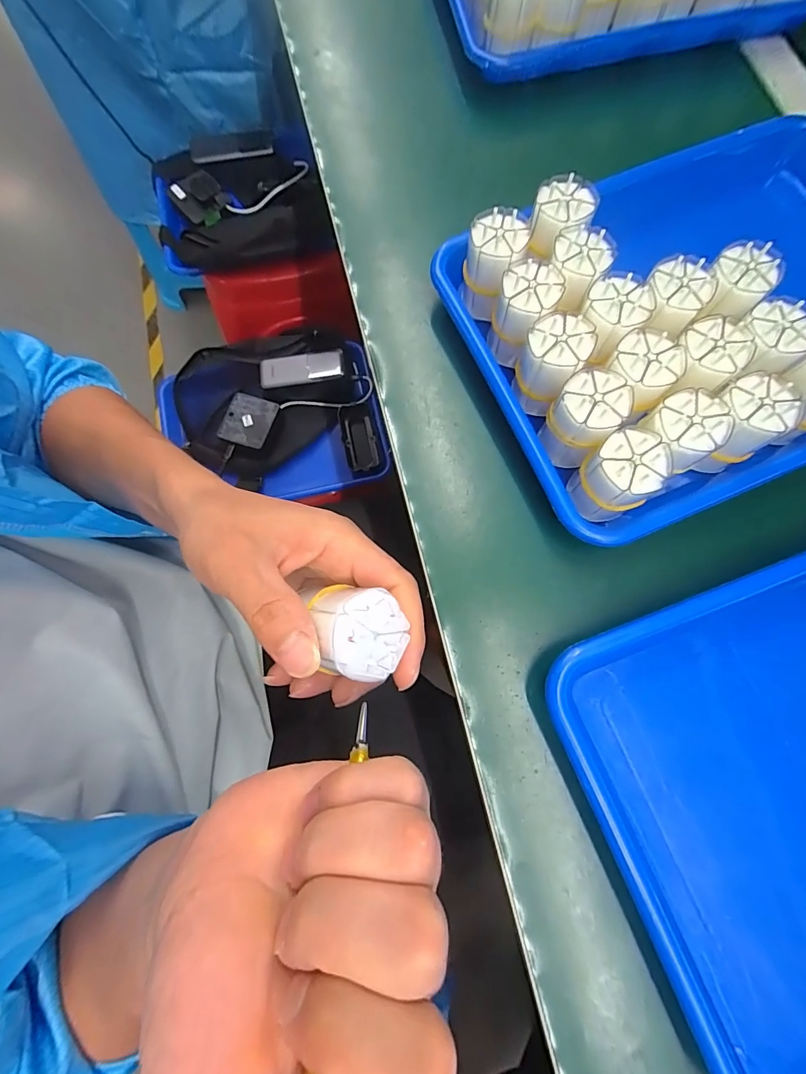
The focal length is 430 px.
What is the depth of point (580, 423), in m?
0.243
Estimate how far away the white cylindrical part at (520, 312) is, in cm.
27.8
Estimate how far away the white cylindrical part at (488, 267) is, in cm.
29.1
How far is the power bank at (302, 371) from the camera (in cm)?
64.6
